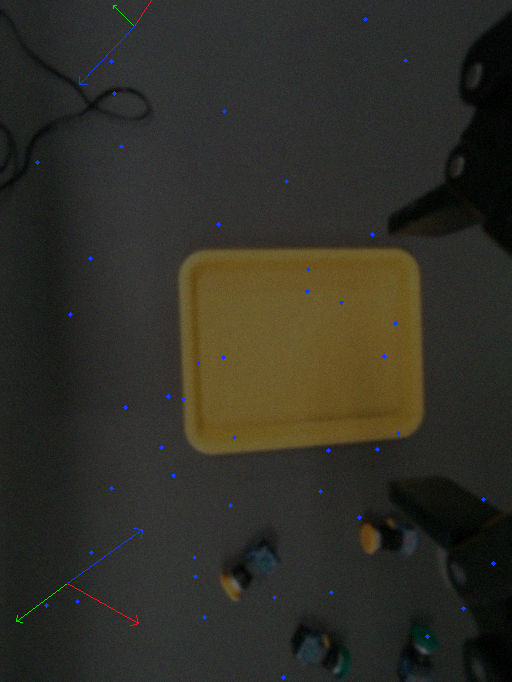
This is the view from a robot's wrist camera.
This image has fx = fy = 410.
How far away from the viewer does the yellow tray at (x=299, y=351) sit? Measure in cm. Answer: 58.2
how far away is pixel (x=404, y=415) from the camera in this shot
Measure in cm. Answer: 59.4
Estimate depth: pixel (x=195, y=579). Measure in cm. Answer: 57.0
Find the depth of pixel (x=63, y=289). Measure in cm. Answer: 53.3
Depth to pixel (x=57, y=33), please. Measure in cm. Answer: 52.5
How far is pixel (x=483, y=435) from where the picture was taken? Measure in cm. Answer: 63.6
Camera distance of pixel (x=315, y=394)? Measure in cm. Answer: 58.8
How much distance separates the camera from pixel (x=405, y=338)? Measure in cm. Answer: 59.5
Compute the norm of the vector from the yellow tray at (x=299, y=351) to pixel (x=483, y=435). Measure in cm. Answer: 32.6
